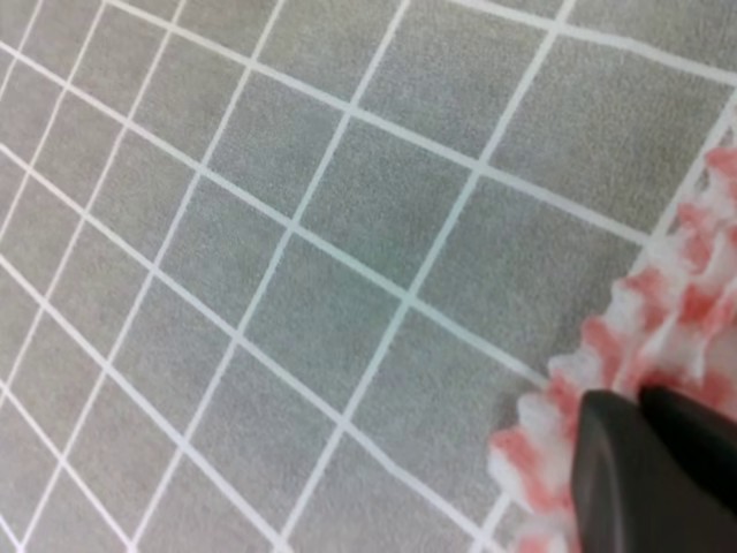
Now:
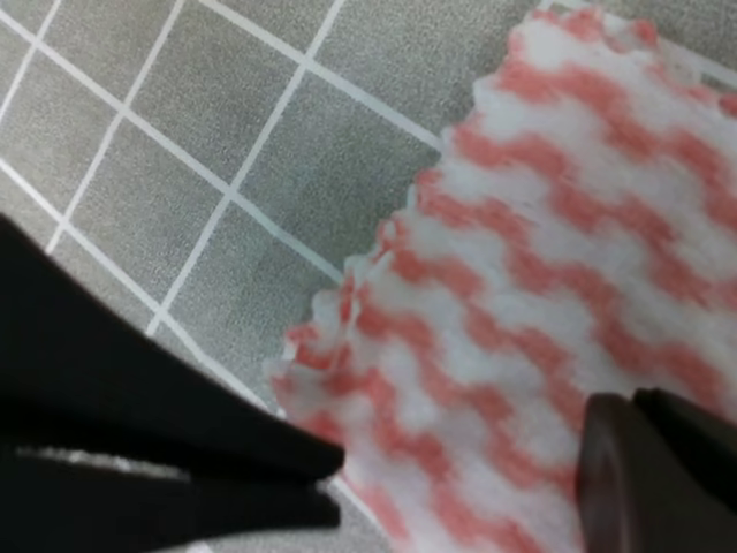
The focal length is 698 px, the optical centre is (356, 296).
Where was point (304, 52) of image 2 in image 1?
[477, 158]
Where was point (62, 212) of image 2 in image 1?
[235, 327]
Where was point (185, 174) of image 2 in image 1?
[360, 283]
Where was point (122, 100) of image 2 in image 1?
[291, 217]
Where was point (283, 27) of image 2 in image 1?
[453, 136]
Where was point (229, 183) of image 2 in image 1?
[407, 290]
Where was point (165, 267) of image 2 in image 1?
[344, 376]
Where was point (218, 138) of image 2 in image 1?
[392, 247]
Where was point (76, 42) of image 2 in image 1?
[241, 166]
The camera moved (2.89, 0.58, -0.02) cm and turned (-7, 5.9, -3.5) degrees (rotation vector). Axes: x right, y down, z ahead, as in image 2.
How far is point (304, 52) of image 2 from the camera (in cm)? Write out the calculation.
Match in image 1: (477, 158)
Lens distortion: small
Without the rotation = (477, 158) rotated by (7, -5.9, 3.5) degrees = (418, 75)
Shift in x = 418 - 304 = 114 px
Pixels from centre = 418 - 356 = 62 px
Depth = (focal length * move right - pixels from centre * move ahead) / shift = (698 * 2.89 - 62 * (-0.02)) / 114 = (2017.22 - (-1.24)) / 114 = 2018.46 / 114 = 17.7 cm
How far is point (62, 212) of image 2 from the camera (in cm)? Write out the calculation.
Match in image 1: (235, 327)
Lens distortion: small
Without the rotation = (235, 327) rotated by (7, -5.9, 3.5) degrees = (160, 231)
Shift in x = 160 - 62 = 98 px
Pixels from centre = 160 - 356 = -196 px
Depth = (focal length * move right - pixels from centre * move ahead) / shift = (698 * 2.89 - (-196) * (-0.02)) / 98 = (2017.22 - 3.92) / 98 = 2013.3 / 98 = 20.5 cm
